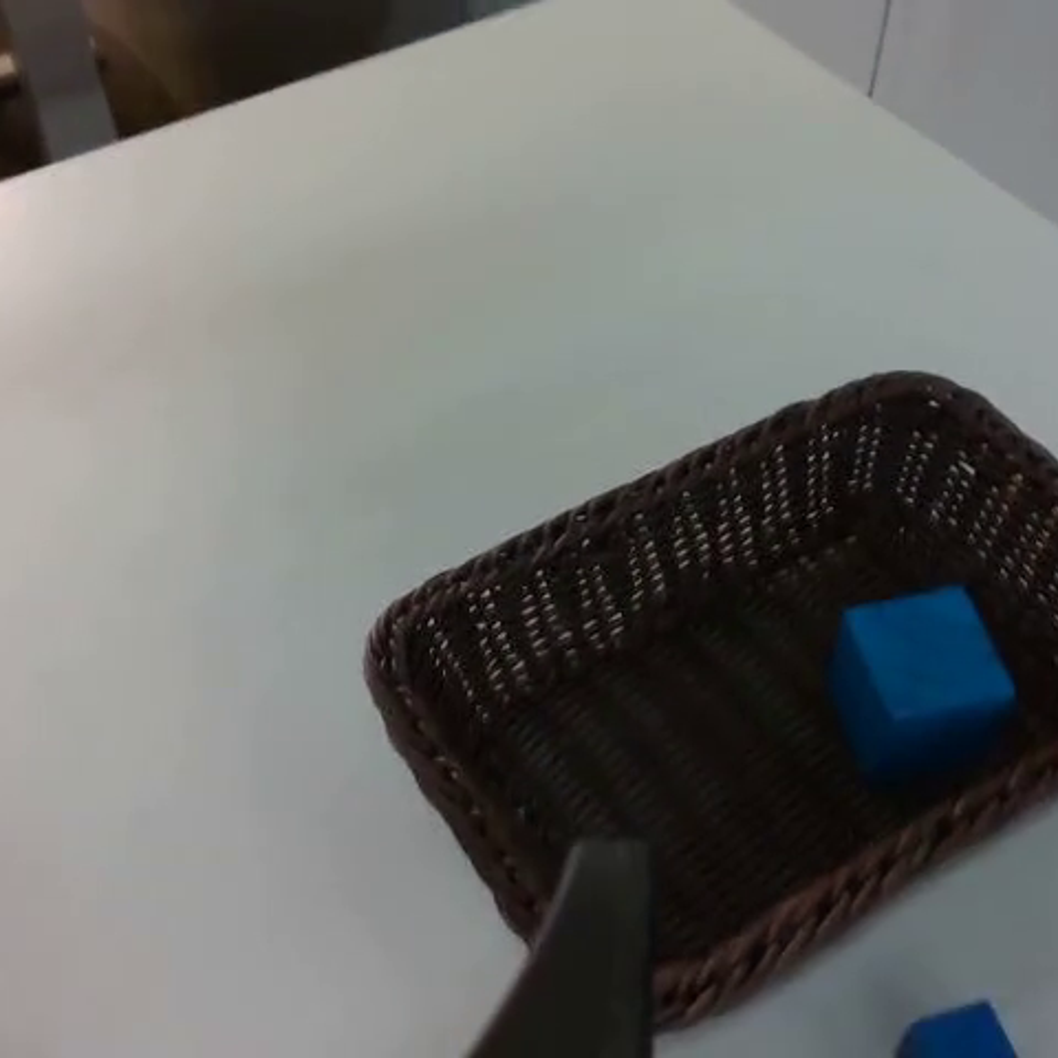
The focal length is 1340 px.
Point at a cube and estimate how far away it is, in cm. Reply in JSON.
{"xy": [920, 677], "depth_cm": 48.9}
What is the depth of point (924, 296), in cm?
73.0
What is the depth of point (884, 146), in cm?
81.6
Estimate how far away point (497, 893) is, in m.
0.44
